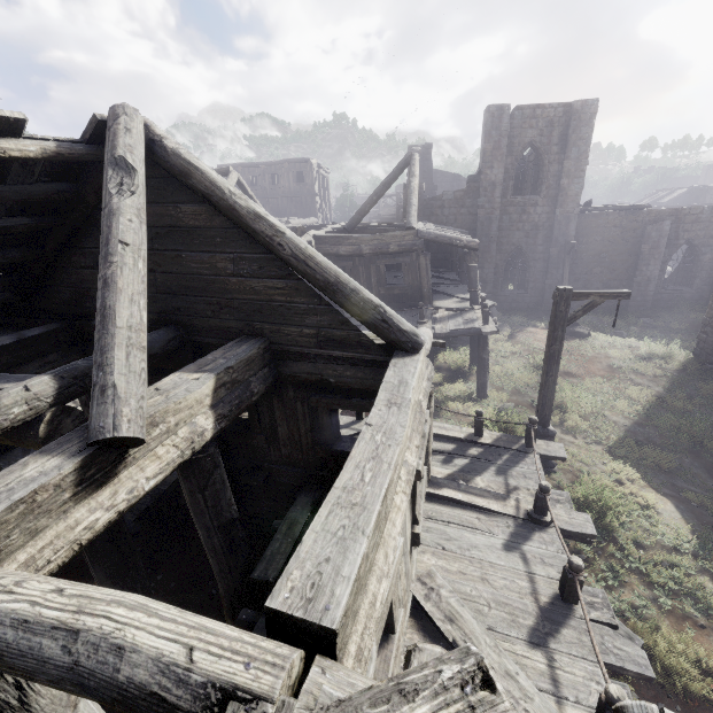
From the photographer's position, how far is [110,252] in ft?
12.8

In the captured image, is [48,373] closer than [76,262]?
Yes

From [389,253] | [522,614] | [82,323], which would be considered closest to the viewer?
[522,614]

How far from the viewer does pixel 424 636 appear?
4.61 meters

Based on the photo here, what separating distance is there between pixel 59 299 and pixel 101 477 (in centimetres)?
552

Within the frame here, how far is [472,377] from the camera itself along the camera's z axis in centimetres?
1594

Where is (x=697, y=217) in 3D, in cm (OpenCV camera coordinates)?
(2051, -834, 2244)

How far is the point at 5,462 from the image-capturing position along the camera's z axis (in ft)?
25.1

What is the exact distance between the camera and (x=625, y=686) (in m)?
4.55

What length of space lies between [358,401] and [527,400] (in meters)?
10.5

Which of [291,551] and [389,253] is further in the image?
[389,253]

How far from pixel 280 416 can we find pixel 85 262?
441cm

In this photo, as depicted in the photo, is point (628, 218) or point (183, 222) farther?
point (628, 218)

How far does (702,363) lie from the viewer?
15200 millimetres

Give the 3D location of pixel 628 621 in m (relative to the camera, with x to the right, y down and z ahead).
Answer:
(4.43, 4.32, 5.98)

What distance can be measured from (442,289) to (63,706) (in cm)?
1739

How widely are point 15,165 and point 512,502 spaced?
9179 millimetres

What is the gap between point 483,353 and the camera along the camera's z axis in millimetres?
13494

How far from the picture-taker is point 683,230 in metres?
22.8

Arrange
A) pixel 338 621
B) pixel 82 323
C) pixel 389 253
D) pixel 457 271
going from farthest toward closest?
pixel 457 271, pixel 389 253, pixel 82 323, pixel 338 621

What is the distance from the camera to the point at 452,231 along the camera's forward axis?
18348 mm

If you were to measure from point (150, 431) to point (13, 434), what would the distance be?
209 centimetres

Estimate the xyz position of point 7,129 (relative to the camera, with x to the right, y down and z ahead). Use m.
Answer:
(-4.08, -2.65, 4.27)
